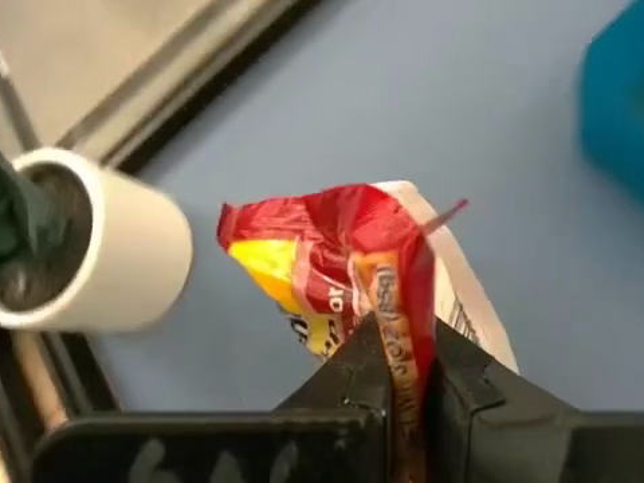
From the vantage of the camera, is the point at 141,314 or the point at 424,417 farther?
the point at 141,314

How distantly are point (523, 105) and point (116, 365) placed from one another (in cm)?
30.1

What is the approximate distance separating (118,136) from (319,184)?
15.3cm

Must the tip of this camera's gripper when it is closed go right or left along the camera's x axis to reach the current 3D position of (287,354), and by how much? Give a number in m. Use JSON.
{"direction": "left", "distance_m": 0.039}

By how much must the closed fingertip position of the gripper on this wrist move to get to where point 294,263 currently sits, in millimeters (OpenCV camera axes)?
(-26, -15, 0)

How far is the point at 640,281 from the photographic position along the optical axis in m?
0.20

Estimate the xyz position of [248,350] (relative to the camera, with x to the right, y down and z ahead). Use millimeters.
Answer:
(-43, 65, 264)

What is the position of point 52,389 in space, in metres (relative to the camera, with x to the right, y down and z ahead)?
(-0.173, 0.096, 0.293)

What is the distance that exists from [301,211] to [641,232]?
7.41 inches

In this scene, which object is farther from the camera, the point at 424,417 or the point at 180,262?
the point at 180,262

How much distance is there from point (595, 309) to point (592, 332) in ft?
0.04

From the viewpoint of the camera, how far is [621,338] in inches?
7.73

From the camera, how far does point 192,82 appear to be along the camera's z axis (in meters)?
0.30

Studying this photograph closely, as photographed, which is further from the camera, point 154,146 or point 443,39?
point 154,146

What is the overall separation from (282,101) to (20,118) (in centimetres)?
24.5

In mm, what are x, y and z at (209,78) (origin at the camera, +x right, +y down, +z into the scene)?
(-75, -109, 299)

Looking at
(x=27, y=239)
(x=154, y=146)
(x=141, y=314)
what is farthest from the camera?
(x=154, y=146)

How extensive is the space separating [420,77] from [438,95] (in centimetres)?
1.7

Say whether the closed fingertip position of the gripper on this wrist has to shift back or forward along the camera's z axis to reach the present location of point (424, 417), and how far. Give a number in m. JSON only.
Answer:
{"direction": "back", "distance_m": 0.030}

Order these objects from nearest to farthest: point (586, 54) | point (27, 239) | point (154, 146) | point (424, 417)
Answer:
point (424, 417) → point (586, 54) → point (27, 239) → point (154, 146)

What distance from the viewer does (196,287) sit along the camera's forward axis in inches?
11.25

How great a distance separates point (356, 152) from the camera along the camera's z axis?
0.875 ft

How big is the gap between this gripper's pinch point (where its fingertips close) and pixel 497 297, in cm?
13.4

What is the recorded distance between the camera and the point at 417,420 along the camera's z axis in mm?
81

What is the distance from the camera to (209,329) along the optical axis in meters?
0.28

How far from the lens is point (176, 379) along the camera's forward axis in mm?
277

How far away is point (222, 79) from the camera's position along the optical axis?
30.4cm
